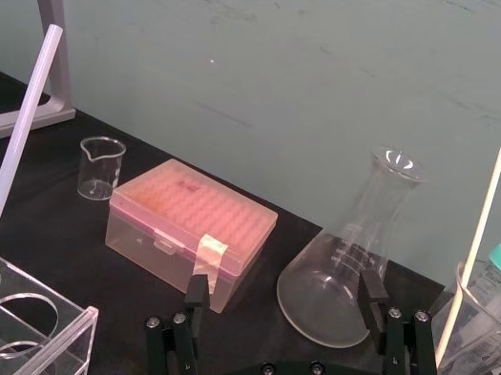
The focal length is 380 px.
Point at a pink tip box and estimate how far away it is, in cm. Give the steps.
Location: (168, 207)
Edge pixels: (155, 274), (212, 179)
Apparent size = sqrt((212 - 155)^2 + (274 - 179)^2) = 111 px
True size: about 9.4 cm
Distance from the camera = focal length * true size / apparent size = 380 * 9.4 / 111 = 32.2 cm
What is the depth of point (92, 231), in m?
0.317
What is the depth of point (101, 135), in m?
0.457
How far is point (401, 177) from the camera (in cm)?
24.5
